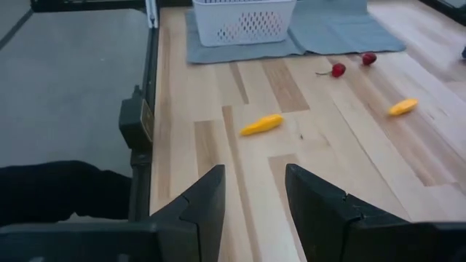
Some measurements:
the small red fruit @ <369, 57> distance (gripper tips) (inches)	17
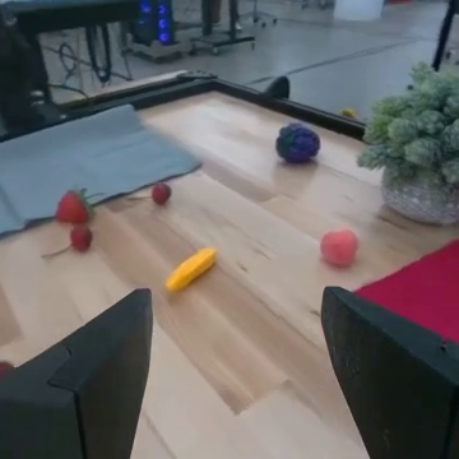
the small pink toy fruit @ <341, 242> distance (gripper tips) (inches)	11
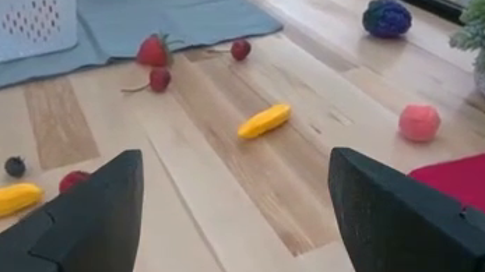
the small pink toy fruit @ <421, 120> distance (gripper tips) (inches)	13
